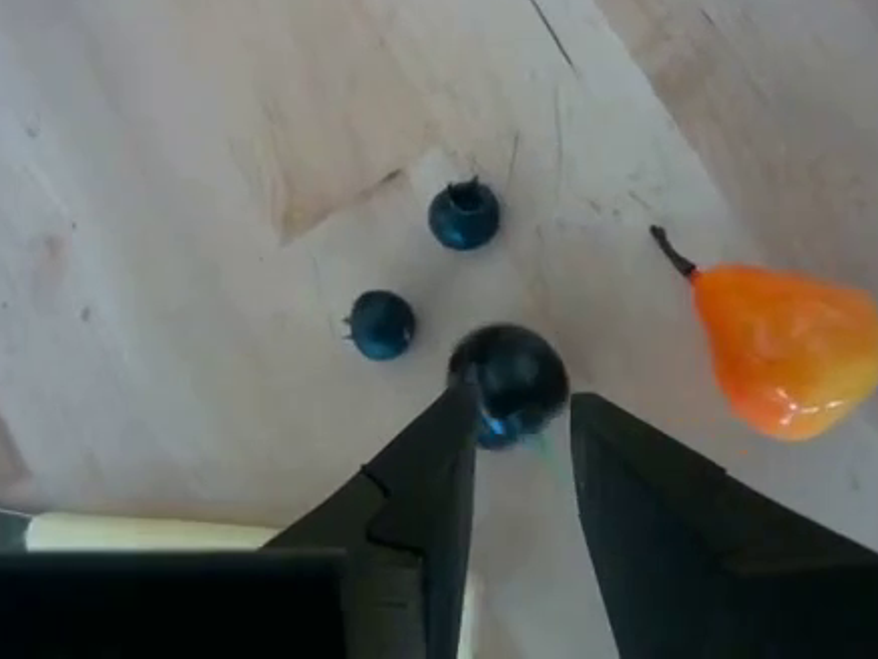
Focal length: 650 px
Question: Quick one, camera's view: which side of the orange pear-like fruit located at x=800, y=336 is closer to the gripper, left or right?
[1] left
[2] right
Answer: 1

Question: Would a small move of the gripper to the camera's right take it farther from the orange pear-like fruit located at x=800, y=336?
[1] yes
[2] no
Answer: 2

